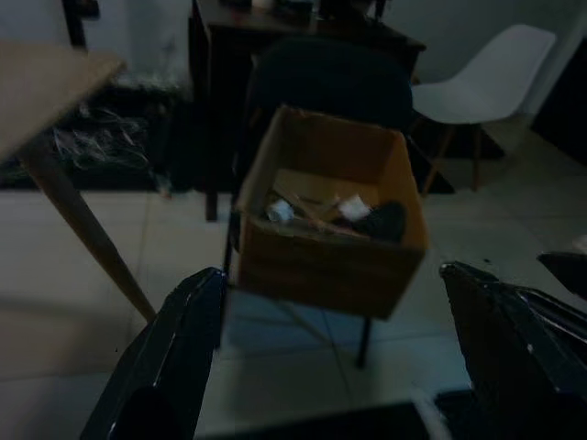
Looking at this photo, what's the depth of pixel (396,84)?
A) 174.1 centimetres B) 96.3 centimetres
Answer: B) 96.3 centimetres
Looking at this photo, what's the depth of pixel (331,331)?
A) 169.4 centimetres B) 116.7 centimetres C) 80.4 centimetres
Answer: B) 116.7 centimetres
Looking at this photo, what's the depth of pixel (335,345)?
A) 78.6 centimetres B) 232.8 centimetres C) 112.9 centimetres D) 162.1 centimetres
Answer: C) 112.9 centimetres
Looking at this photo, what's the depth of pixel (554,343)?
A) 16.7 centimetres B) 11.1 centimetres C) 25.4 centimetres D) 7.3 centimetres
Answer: D) 7.3 centimetres
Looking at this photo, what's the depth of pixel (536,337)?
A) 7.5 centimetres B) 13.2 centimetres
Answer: A) 7.5 centimetres
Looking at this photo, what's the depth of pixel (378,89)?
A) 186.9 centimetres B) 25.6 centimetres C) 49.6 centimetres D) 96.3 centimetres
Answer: D) 96.3 centimetres
